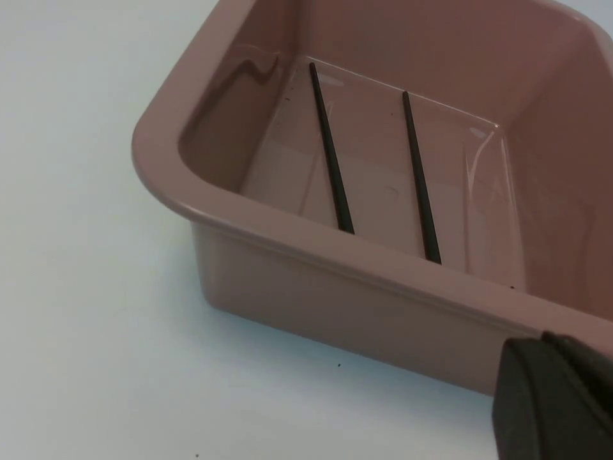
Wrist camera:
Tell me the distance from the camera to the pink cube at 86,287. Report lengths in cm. Not in frame
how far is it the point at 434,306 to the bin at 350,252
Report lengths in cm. 3.1 cm
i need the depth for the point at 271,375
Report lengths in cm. 23.7 cm
